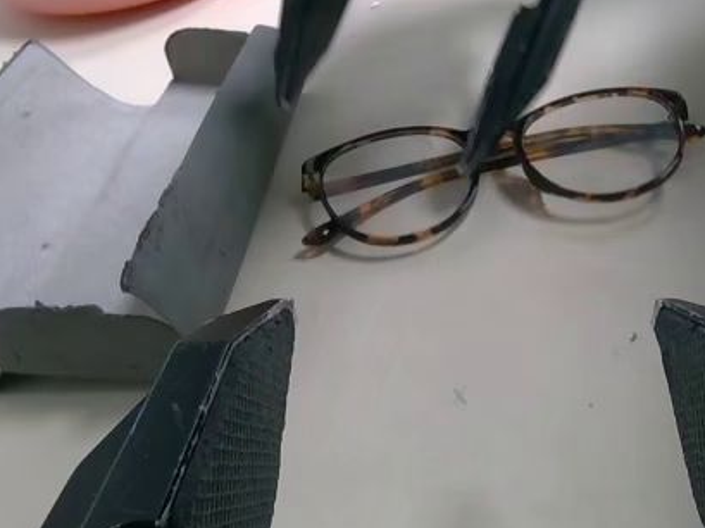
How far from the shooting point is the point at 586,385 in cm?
16.8

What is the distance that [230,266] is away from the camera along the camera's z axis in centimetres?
21.6

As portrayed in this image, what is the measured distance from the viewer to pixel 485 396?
0.565ft

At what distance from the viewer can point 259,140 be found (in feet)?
0.811

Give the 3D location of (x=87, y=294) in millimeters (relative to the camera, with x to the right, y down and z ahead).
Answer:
(-86, 10, 232)

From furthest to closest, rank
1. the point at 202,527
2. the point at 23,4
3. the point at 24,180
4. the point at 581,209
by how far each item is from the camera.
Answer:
the point at 23,4, the point at 24,180, the point at 581,209, the point at 202,527

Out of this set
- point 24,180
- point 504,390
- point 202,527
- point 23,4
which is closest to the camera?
point 202,527

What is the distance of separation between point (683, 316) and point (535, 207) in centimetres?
13.0

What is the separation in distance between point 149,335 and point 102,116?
0.530 ft

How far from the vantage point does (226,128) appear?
0.227 metres

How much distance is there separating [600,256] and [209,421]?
157mm

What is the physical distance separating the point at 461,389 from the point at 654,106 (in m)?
0.142

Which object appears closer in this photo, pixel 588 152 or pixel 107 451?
pixel 107 451

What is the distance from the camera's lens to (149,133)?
0.978ft

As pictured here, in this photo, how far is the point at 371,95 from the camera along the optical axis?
28.7 cm

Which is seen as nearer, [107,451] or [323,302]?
[107,451]

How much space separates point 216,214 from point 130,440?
0.486 ft

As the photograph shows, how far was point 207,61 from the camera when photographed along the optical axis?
296 mm

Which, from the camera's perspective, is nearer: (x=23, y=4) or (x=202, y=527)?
(x=202, y=527)

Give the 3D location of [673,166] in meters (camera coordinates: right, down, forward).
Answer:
(0.106, -0.032, 0.218)

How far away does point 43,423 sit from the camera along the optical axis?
7.78 inches

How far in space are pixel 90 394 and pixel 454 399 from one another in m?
0.104

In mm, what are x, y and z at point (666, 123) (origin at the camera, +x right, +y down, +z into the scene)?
(112, -51, 236)
